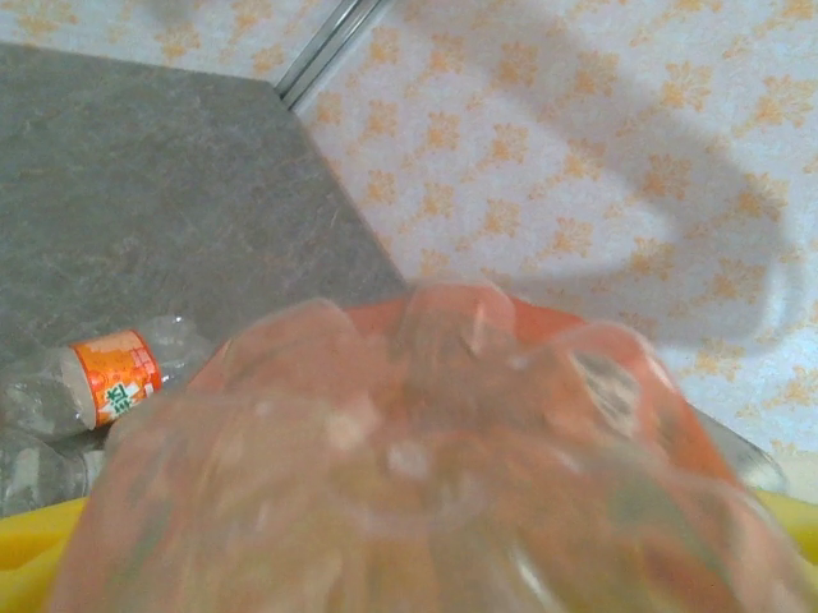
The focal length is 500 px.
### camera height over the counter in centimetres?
37.3 cm

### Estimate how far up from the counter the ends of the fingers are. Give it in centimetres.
30.7 cm

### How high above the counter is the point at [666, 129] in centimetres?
36.8 cm

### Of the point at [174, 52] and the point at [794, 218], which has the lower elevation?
the point at [174, 52]

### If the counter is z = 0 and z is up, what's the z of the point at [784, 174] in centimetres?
43.0 cm

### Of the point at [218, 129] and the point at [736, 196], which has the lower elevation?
the point at [218, 129]

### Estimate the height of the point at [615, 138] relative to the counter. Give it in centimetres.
32.1 cm

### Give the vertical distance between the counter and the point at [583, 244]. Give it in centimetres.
22.6 cm

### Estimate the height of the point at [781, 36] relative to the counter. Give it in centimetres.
48.7 cm

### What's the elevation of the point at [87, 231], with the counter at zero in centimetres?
0.0 cm

